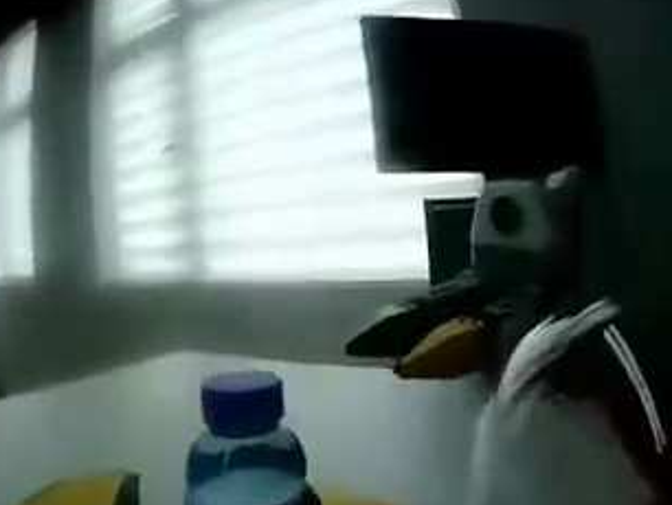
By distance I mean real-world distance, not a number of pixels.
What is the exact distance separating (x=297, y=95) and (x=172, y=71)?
2.142 ft

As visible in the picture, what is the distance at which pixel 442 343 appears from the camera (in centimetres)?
24.4

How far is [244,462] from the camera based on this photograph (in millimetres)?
193

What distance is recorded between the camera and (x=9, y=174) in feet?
7.84

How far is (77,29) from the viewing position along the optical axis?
2.12 meters

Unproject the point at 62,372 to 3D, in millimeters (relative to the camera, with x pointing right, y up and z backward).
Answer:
(-1519, -674, -2223)

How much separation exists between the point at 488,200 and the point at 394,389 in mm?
637

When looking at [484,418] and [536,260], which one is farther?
[484,418]

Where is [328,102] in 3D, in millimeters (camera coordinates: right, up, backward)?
(-11, 531, -1593)

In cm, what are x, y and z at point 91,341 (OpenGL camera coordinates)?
(-124.3, -45.4, -211.0)

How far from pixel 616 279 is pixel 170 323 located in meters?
1.71

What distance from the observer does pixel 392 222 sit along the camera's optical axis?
1522 mm

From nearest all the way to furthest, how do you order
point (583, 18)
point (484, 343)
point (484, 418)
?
point (484, 343), point (484, 418), point (583, 18)

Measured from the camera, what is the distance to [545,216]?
11.78 inches

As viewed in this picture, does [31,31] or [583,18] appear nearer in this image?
[583,18]

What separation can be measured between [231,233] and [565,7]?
1.47 metres

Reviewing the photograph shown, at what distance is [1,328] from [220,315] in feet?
6.21

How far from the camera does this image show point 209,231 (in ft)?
5.92

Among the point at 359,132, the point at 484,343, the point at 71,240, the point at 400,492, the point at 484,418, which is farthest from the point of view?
the point at 71,240

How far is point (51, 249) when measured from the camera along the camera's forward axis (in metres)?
2.22

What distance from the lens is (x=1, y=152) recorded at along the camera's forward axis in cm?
243.2

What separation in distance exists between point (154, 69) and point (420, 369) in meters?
2.07
